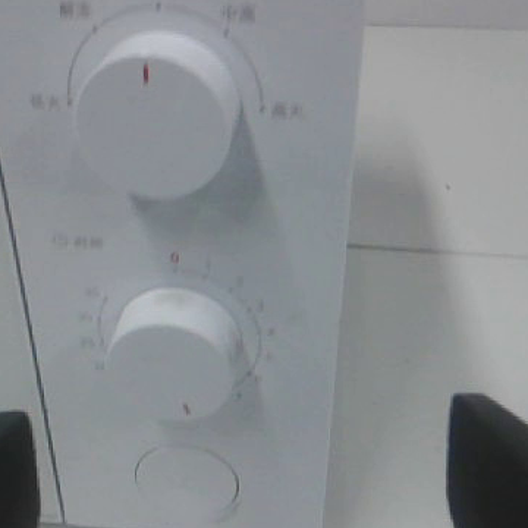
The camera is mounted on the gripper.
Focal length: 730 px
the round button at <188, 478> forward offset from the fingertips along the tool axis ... 10.2 centimetres
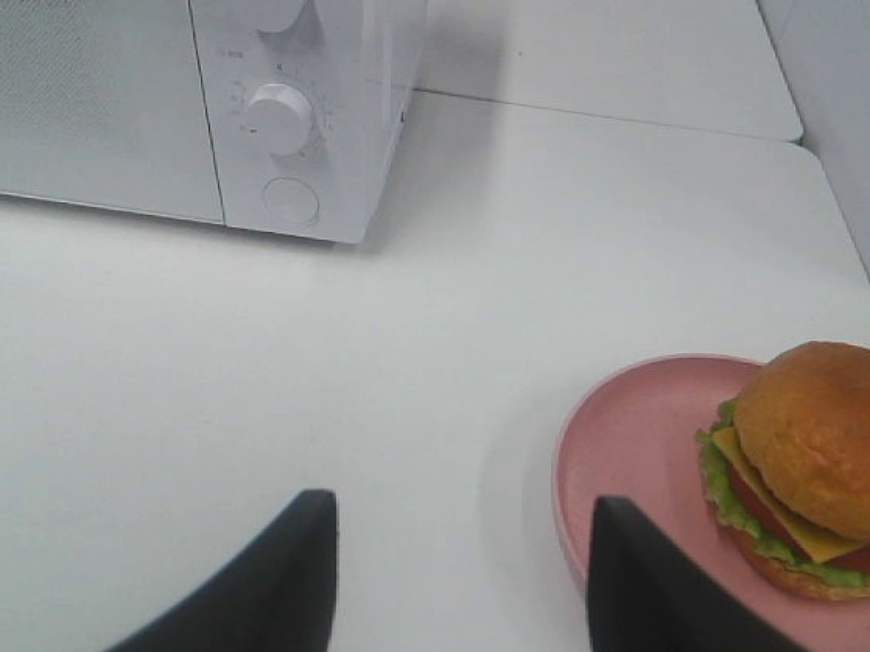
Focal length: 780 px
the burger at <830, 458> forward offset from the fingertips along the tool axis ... 19.2 centimetres
